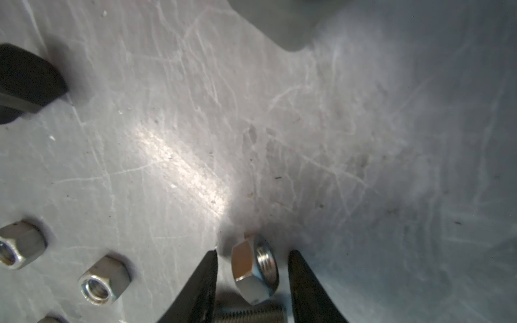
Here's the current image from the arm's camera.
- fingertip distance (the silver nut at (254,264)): 2 centimeters
